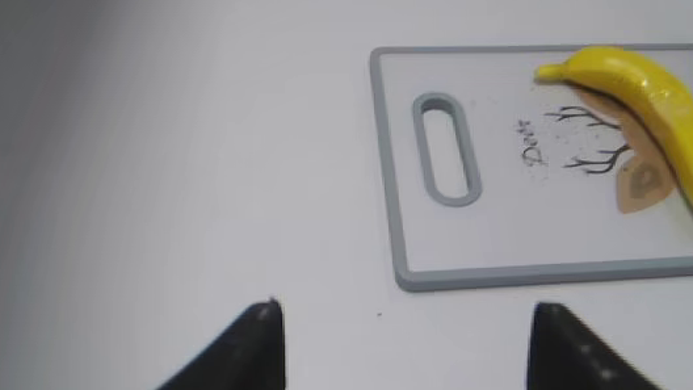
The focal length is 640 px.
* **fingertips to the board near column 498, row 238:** 0.307 m
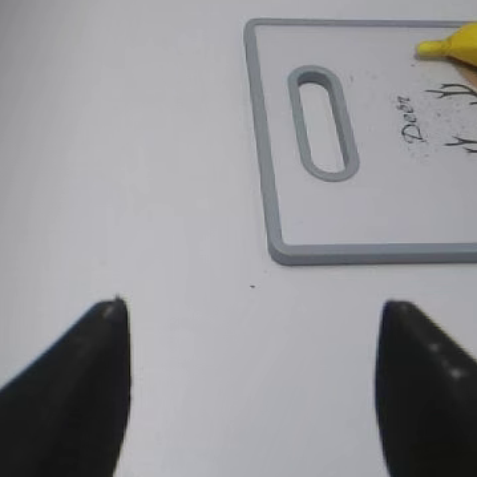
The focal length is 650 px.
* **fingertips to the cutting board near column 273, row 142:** 0.332 m
